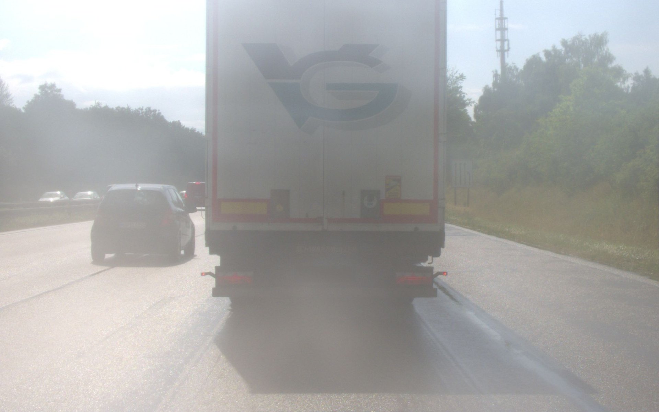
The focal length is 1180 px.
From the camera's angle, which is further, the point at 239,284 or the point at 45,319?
the point at 45,319

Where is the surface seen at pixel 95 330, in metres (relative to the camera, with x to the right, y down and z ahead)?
(-2.38, 1.31, 12.07)

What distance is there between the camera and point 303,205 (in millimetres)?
12452

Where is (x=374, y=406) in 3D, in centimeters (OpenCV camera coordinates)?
(33, 142, 825)

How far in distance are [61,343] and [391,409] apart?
4.31 m

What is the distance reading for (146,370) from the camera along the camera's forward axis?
9.66 meters

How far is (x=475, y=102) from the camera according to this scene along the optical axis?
12.1 m

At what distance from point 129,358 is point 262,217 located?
2.38m

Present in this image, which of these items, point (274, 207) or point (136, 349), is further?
point (274, 207)

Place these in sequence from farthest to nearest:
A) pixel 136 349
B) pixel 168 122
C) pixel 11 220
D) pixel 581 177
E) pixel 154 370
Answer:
1. pixel 581 177
2. pixel 11 220
3. pixel 168 122
4. pixel 136 349
5. pixel 154 370

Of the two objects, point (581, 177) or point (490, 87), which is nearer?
point (490, 87)

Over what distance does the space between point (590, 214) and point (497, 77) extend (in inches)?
1682

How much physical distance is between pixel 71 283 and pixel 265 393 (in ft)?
32.8

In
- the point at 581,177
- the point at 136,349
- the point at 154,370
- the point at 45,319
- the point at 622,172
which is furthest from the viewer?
the point at 581,177

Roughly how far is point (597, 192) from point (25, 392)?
53.3 m

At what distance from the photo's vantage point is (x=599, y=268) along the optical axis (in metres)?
22.4

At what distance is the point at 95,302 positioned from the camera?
15423 millimetres

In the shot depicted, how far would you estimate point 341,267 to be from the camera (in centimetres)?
1517

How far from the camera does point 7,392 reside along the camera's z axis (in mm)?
8626

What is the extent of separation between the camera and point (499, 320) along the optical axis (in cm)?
1363

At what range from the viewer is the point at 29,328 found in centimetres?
1254

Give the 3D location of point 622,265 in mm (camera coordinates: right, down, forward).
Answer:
(5939, 1285, 23695)

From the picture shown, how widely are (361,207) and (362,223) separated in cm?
32
